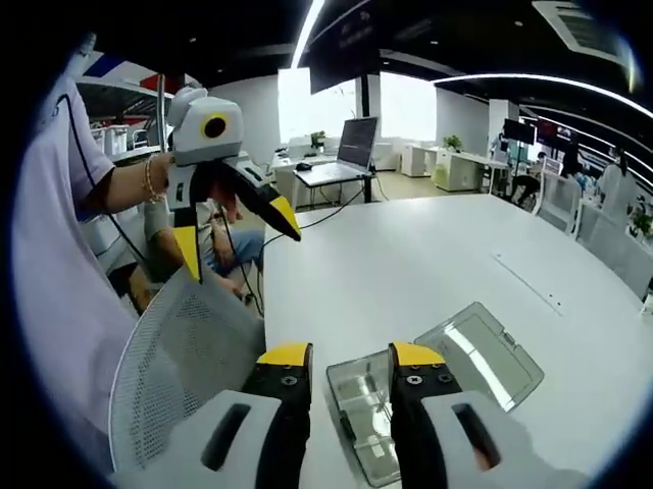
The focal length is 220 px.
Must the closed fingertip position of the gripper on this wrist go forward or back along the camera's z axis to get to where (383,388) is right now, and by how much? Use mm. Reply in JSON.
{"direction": "forward", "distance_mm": 81}

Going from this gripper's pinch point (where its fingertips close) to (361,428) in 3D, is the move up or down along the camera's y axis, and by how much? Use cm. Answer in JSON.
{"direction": "down", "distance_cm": 13.1}

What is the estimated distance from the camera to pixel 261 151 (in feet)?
13.092

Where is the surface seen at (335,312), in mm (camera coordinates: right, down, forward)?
(-13, 114, 370)

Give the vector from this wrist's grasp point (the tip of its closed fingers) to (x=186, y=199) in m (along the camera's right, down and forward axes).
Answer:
(-0.156, -0.101, 0.029)

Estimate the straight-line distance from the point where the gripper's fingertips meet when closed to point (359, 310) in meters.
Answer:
0.251

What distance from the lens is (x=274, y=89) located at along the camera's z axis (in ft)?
11.550

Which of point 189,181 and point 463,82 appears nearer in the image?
point 189,181

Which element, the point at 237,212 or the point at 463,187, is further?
the point at 463,187

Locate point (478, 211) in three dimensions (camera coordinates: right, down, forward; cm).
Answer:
(59.0, -16.0, 79.9)

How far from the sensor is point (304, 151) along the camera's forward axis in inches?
101.11

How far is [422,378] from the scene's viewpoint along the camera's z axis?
0.069 meters

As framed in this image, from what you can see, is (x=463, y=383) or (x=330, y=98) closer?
(x=463, y=383)

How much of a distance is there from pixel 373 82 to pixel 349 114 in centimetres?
106.5

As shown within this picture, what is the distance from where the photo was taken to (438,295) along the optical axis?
1.279 feet

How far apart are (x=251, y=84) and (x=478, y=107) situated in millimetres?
5996

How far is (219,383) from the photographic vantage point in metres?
0.198

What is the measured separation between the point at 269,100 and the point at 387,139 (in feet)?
9.289

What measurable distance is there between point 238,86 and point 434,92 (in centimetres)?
473.8

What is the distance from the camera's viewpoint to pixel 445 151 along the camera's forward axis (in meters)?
3.498

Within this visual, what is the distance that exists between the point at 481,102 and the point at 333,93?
4.359m

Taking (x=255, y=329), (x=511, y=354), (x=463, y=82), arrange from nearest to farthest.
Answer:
(x=511, y=354) < (x=255, y=329) < (x=463, y=82)

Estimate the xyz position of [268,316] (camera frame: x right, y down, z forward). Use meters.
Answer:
(-0.135, 0.125, 0.362)

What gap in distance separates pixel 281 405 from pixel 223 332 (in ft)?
0.864

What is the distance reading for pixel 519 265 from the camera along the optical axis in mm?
449

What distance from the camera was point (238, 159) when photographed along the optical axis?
0.212 meters

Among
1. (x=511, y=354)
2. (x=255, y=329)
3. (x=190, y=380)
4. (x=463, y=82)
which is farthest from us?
(x=463, y=82)
